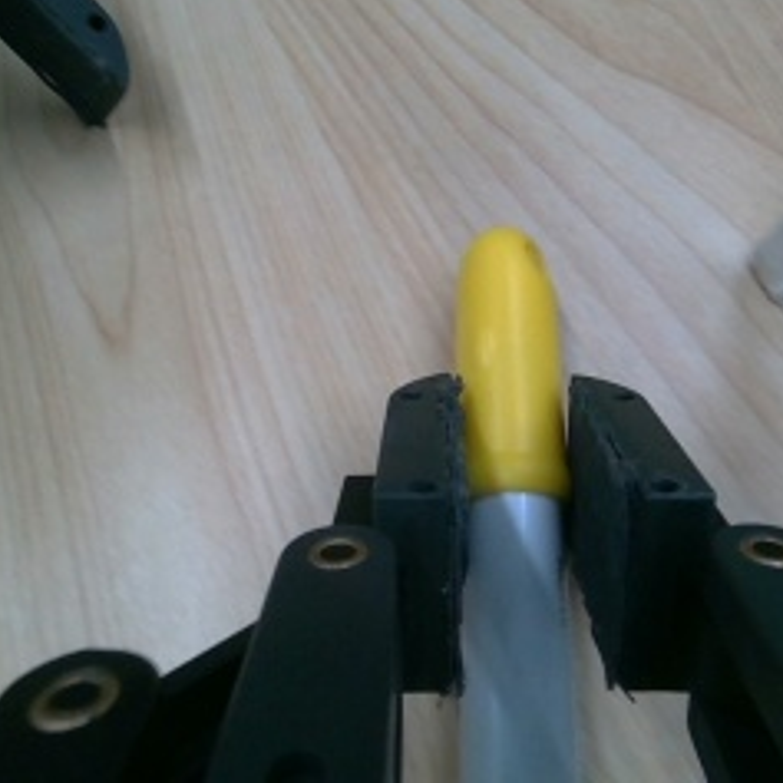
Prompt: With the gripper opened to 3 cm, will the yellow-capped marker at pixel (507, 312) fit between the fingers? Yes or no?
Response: Yes.

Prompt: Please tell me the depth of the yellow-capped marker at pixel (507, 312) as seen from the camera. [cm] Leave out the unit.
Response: 9.7

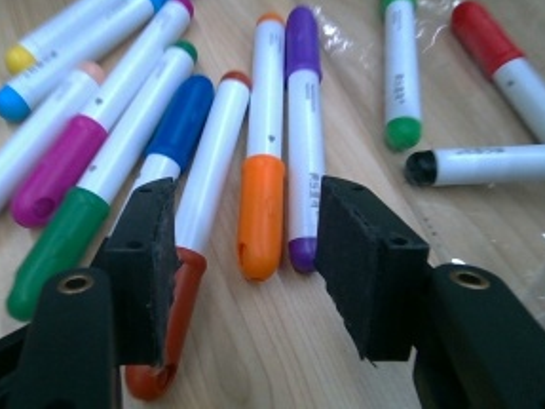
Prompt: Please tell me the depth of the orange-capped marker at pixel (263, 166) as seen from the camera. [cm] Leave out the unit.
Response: 16.0

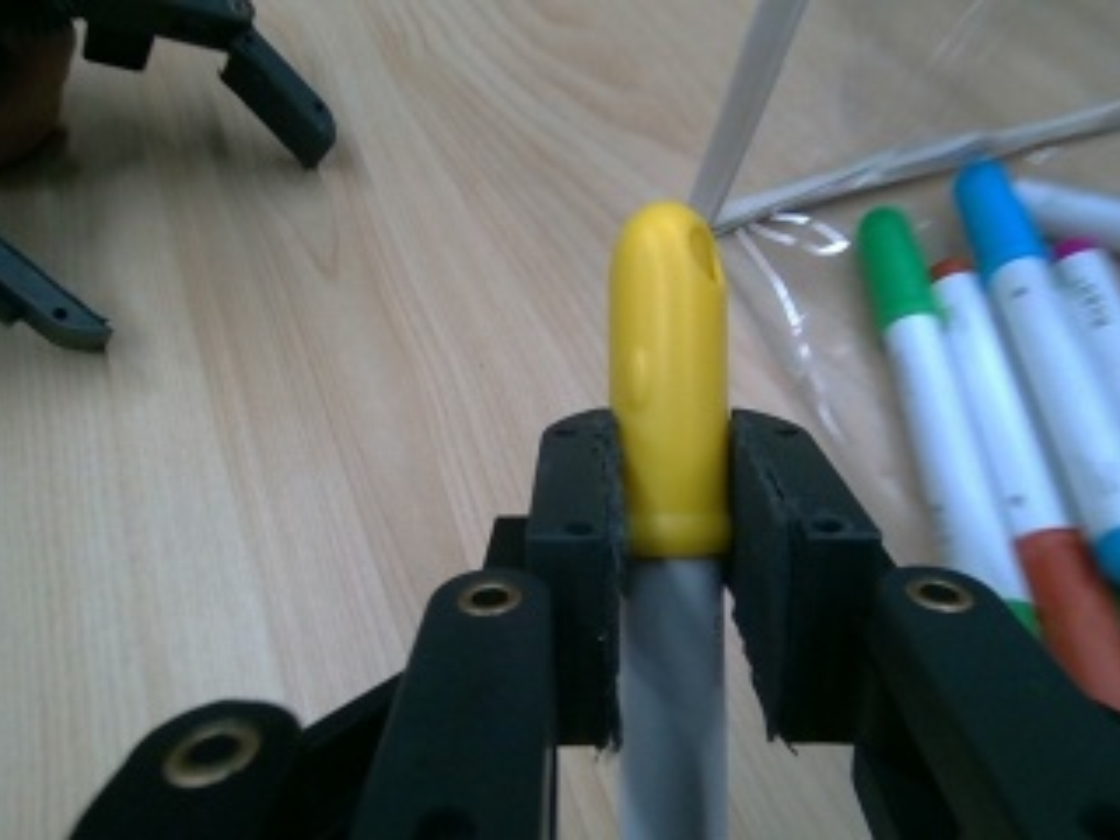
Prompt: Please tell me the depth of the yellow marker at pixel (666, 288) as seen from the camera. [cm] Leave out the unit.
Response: 10.5

